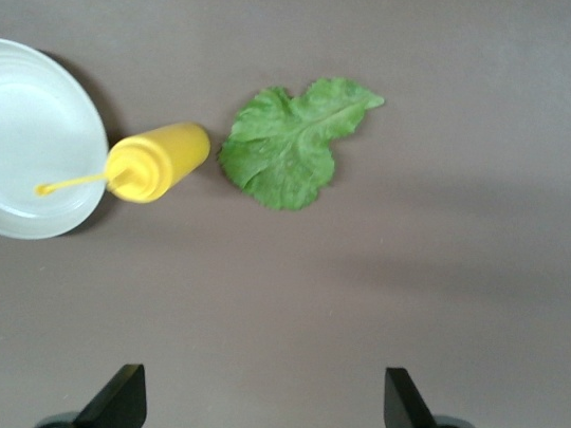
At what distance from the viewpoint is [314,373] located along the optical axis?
0.508 meters

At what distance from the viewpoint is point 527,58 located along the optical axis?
38.7 centimetres

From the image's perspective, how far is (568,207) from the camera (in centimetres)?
42.6

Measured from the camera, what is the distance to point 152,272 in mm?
479

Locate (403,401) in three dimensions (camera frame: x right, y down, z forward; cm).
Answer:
(3.5, 5.6, 12.0)

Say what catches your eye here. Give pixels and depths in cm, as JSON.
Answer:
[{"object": "lettuce leaf", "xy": [291, 142], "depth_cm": 41.0}, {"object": "yellow bottle", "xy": [155, 161], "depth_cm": 29.2}]

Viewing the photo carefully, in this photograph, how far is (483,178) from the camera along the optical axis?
1.387 feet

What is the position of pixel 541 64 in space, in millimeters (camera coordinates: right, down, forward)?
(246, -143, 388)

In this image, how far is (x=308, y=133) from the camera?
40.3 centimetres

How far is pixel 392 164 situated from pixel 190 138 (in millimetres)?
204

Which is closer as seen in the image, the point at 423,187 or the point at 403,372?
the point at 403,372

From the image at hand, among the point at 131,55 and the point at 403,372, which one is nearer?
the point at 403,372

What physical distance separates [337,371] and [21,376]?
1.365 feet

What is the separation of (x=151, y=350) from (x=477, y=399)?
419 mm

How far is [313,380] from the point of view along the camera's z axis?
0.511 meters

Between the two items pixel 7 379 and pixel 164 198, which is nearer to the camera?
pixel 164 198

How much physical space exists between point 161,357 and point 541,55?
53.8cm

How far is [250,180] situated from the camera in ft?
1.408
